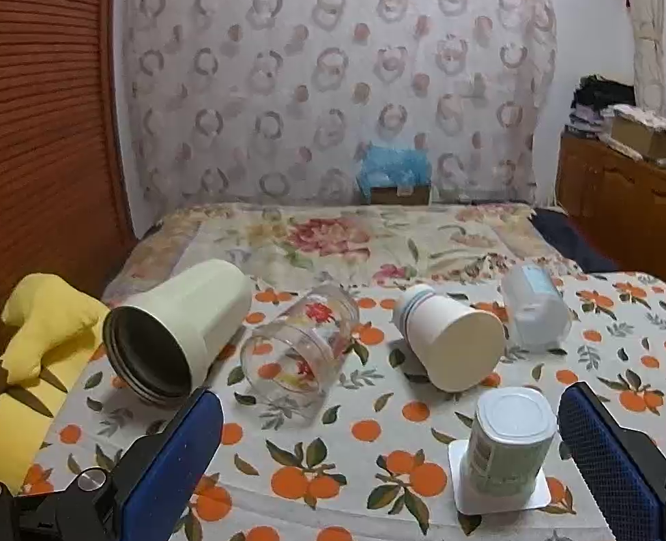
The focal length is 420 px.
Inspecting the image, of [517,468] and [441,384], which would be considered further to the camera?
[441,384]

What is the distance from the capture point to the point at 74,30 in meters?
0.861

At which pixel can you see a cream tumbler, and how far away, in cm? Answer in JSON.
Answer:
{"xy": [179, 327], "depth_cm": 28.7}

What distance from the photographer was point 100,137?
1.110 meters

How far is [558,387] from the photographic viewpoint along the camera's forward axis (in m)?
0.304

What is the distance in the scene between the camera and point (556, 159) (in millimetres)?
2150

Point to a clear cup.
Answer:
(535, 305)

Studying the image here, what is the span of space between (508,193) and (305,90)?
1.251 m

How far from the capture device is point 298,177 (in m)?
2.211

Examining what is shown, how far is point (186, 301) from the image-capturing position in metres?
0.318

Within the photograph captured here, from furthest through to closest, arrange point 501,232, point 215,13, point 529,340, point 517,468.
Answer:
point 215,13
point 501,232
point 529,340
point 517,468

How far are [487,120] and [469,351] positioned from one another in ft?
6.795

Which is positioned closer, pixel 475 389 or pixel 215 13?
pixel 475 389

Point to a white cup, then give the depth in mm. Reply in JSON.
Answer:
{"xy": [452, 337], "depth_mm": 292}

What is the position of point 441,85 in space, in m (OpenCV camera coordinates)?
(0.547, -0.976, 1.997)

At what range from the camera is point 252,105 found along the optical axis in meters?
2.040

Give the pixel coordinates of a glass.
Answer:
(299, 349)

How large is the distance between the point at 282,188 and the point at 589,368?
6.744 feet

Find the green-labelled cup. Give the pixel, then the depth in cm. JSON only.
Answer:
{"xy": [512, 441], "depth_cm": 19.4}

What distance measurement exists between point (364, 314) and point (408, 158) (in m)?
1.832

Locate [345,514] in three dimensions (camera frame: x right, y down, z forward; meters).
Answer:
(0.003, 0.148, 0.224)

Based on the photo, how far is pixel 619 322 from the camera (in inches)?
14.72
